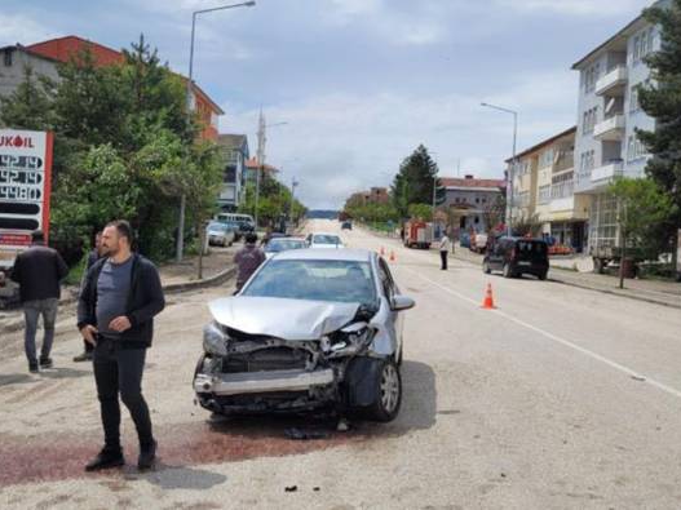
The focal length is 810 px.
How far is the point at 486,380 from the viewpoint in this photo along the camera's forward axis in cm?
940

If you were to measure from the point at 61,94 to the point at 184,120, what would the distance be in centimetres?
738

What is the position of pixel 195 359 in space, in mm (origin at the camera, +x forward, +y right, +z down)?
(10634, -1925, 1393)

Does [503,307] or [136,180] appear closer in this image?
[503,307]

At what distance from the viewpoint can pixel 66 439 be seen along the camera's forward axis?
6390mm

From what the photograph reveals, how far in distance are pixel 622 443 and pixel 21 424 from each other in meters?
5.09

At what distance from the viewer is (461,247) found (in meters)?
76.3

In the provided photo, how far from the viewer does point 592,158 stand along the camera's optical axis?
57592 millimetres

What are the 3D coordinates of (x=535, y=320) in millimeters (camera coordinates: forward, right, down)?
(16574, 3961, 1341)

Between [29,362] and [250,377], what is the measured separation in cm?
440

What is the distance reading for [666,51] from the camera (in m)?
38.0

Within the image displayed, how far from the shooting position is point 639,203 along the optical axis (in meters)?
32.2

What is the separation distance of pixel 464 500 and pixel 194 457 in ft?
6.66

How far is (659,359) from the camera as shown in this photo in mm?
11745

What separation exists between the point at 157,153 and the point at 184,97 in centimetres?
892

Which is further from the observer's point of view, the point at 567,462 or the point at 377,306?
the point at 377,306

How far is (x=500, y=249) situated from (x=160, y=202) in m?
15.3

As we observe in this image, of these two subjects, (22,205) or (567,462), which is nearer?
(567,462)

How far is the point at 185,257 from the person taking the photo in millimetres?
36402

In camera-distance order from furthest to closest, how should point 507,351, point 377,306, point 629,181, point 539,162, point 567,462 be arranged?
point 539,162, point 629,181, point 507,351, point 377,306, point 567,462

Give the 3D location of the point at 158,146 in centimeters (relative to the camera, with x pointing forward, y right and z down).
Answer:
(2799, -639, -381)

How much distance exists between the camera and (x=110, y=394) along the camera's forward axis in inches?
220

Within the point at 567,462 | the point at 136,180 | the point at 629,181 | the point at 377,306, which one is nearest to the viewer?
the point at 567,462
